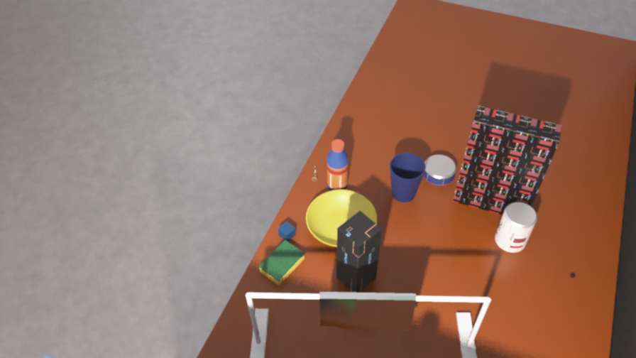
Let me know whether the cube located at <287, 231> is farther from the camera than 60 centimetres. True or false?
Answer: True.
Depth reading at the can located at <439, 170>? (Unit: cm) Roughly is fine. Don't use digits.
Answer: One hundred fifty-four centimetres.
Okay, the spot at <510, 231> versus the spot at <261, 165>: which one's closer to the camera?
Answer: The spot at <510, 231>.
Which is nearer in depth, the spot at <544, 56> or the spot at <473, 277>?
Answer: The spot at <473, 277>.
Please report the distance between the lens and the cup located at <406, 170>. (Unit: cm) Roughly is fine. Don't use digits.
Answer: One hundred fifty-two centimetres.
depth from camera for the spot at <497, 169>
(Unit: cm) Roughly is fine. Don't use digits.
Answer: One hundred thirty-eight centimetres.
